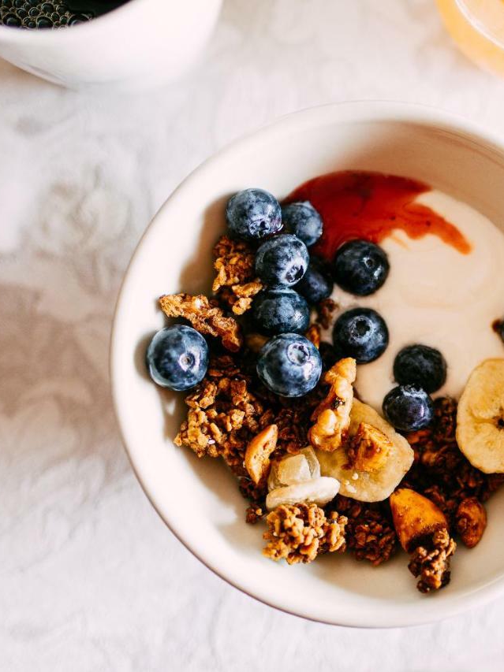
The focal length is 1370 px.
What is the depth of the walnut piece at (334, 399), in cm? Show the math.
Endpoints: (348, 357), (323, 451)
Physical span ~ 2.7 cm
Apparent span = sqrt((348 - 323)**2 + (451 - 357)**2) = 97 px
Distance from the camera = focal length * physical span / apparent span = 1370 * 2.7 / 97 = 38.1 cm
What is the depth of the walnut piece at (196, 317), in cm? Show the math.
Endpoints: (159, 298), (241, 342)
Physical span ~ 2.6 cm
Apparent span = sqrt((241 - 159)**2 + (342 - 298)**2) = 93 px
Distance from the camera = focal length * physical span / apparent span = 1370 * 2.6 / 93 = 38.3 cm
